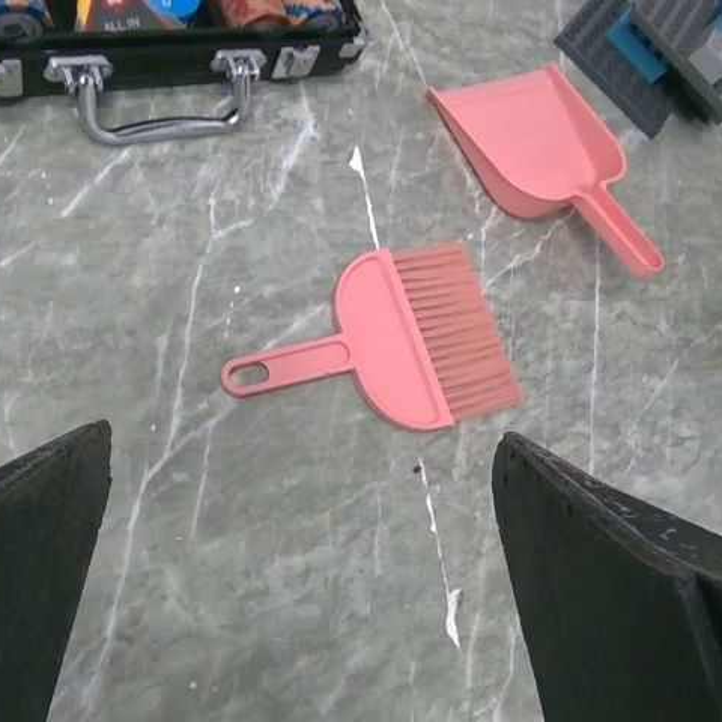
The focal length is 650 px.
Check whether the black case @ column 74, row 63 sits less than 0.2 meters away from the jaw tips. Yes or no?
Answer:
No
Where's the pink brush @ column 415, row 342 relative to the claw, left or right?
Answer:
right
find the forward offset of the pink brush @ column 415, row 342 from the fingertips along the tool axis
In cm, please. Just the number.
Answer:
19.0
